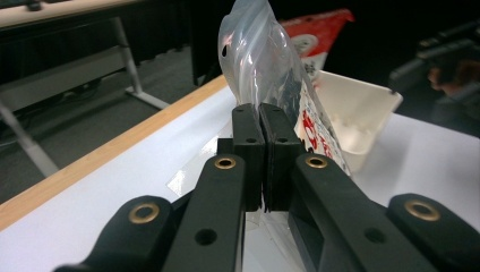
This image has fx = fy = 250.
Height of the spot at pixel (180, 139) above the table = 0.0 in
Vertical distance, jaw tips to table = 8.9 in
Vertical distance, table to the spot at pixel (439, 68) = 6.9 in
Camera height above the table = 11.4 in
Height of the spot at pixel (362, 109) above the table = 1.8 in
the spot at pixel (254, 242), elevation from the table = 0.8 in
